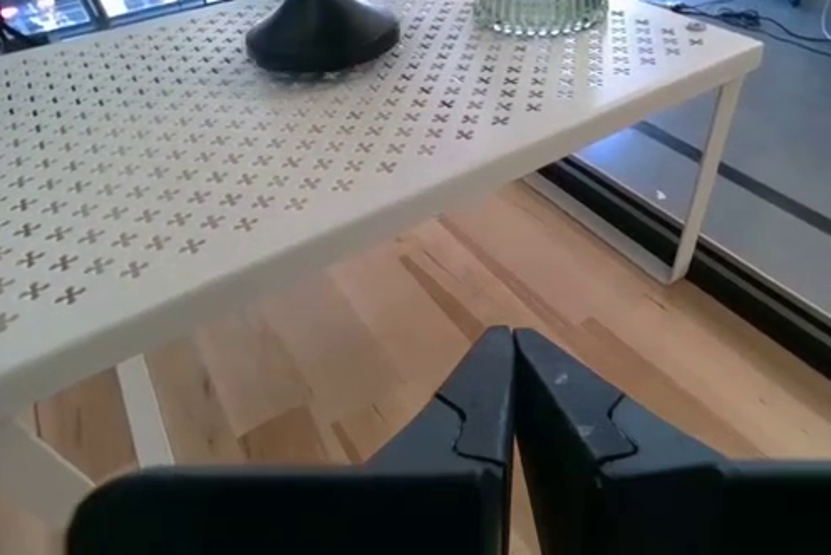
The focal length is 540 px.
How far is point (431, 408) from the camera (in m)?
0.07
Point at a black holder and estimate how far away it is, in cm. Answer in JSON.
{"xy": [329, 32], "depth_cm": 23.3}
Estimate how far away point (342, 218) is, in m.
0.17
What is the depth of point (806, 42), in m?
2.60
